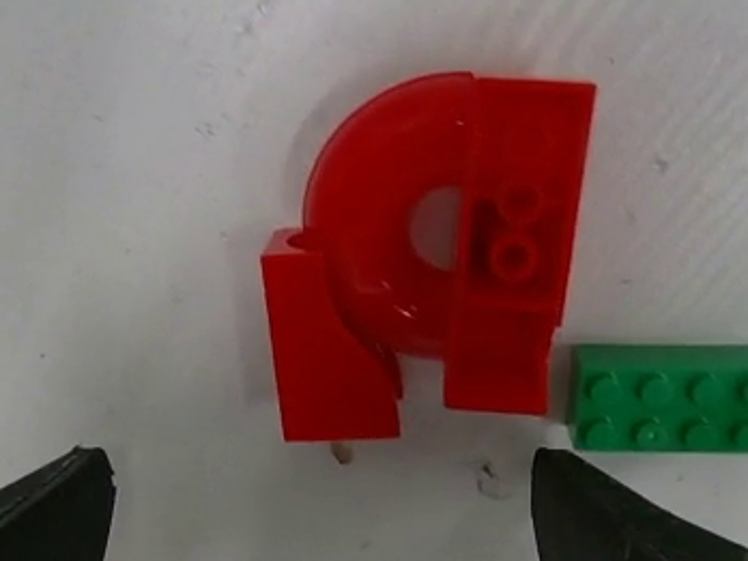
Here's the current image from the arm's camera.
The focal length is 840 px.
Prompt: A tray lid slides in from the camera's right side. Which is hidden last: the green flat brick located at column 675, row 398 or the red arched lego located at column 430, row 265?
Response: the red arched lego

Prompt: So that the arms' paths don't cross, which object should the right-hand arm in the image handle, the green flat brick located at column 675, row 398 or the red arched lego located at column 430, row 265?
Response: the green flat brick

